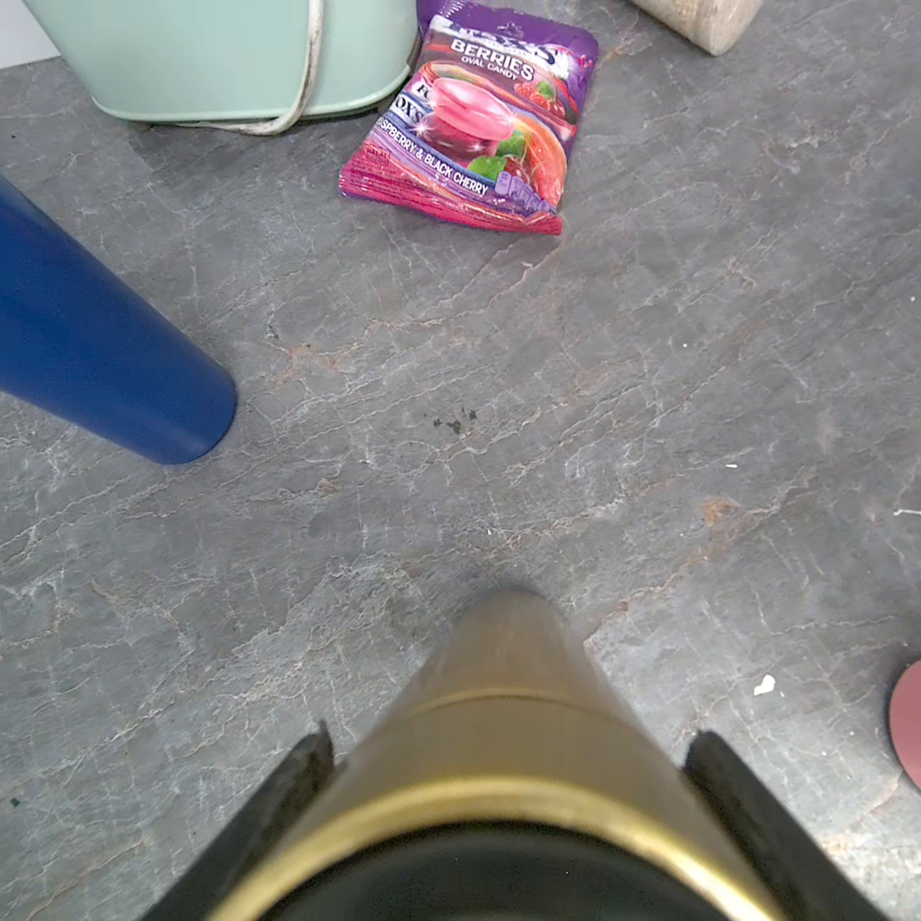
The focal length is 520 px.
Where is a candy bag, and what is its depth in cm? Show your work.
Position in the image: (466, 151)
Edge pixels: (396, 98), (576, 136)
Size in the image = sqrt((576 - 396)**2 + (136 - 98)**2) = 184 px
Actual size ~ 11.3 cm
Distance from the camera = focal length * actual size / size in the image = 520 * 11.3 / 184 = 31.9 cm
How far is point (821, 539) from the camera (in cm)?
26.9
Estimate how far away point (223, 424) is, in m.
0.295
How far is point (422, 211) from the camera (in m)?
0.320
